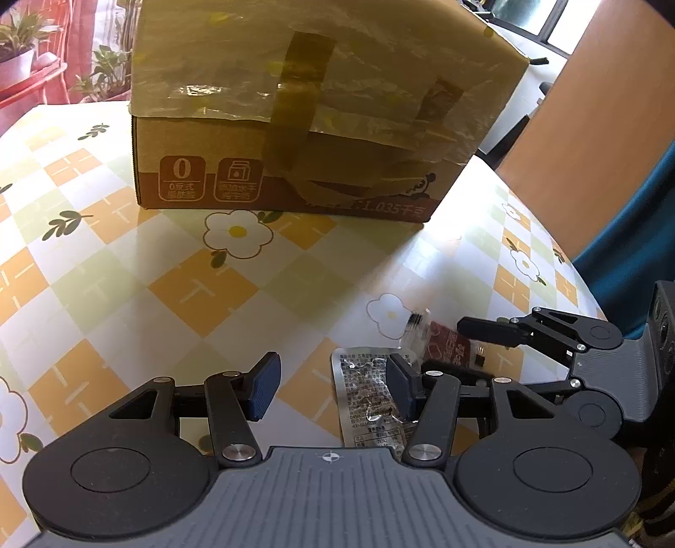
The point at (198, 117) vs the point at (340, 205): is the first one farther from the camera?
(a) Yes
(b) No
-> (b) No
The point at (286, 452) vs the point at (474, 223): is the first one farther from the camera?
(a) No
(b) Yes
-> (a) No
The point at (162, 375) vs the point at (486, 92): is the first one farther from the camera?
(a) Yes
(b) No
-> (b) No
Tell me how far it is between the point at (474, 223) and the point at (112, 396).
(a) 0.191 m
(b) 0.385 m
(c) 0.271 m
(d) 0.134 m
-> (b) 0.385 m
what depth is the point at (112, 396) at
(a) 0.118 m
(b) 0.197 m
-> (a) 0.118 m
